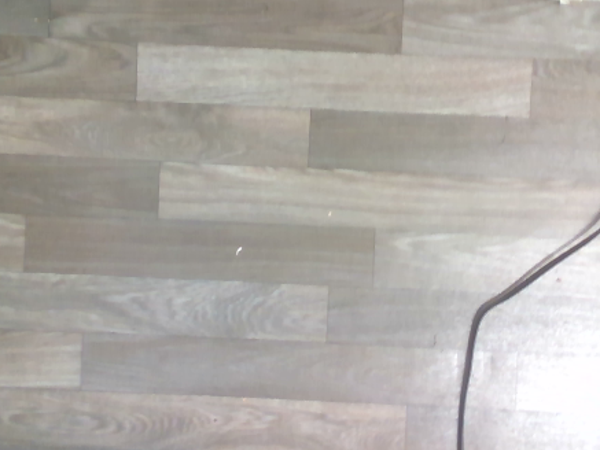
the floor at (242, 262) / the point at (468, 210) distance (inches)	10.5
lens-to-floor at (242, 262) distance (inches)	37.8
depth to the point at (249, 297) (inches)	37.9
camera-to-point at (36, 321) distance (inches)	38.2
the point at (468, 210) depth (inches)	37.3
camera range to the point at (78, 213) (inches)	37.9
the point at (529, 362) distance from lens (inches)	37.6
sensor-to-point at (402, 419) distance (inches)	37.9
